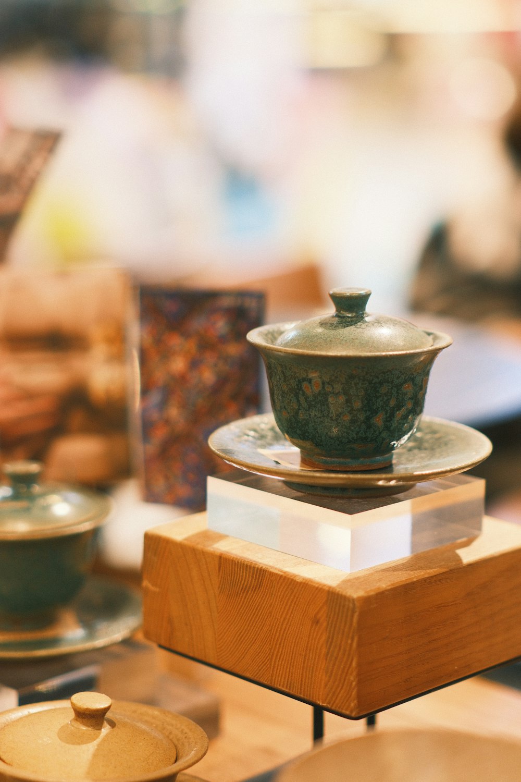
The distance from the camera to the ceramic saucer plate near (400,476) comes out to sixty-five centimetres.
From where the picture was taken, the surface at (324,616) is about sixty-five centimetres away.
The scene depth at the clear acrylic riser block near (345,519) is sixty-six centimetres.
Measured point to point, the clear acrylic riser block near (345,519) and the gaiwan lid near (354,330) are nine centimetres apart.
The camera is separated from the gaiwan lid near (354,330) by sixty-six centimetres.
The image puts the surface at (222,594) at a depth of sixty-nine centimetres.
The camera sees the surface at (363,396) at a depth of sixty-six centimetres.
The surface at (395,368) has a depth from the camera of sixty-five centimetres.
